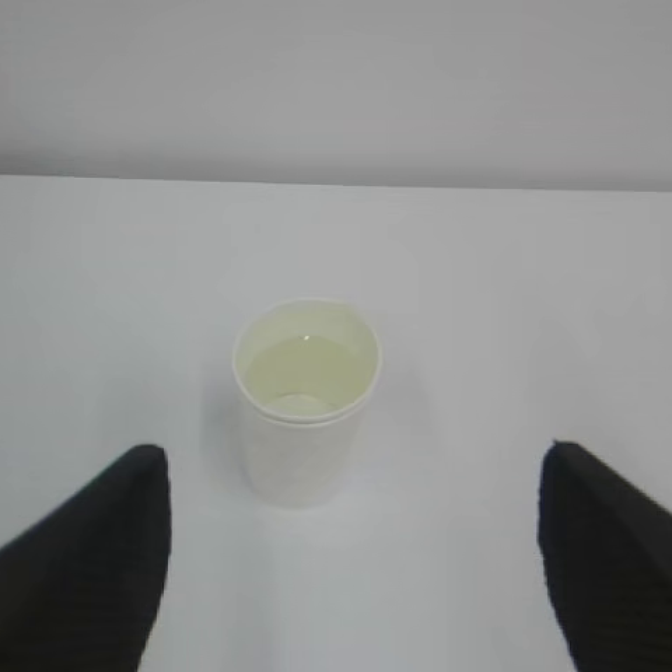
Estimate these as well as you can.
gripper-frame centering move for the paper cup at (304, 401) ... left 2.4 cm, down 10.2 cm
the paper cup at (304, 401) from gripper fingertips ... 24.7 cm
